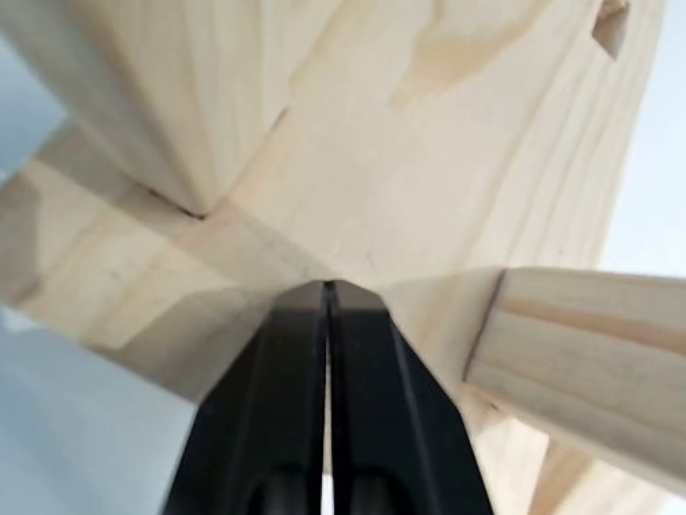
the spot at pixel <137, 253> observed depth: 9cm
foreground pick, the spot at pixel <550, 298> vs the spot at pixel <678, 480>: The spot at pixel <678, 480>
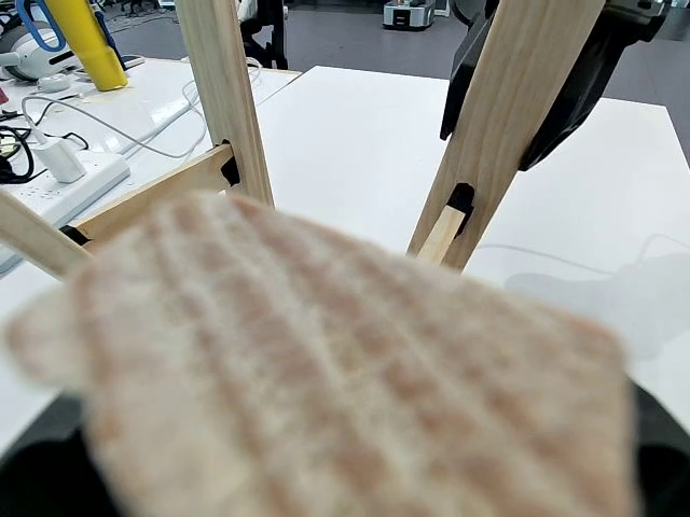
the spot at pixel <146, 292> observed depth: 9cm
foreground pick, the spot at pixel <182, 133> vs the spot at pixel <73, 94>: The spot at pixel <182, 133>
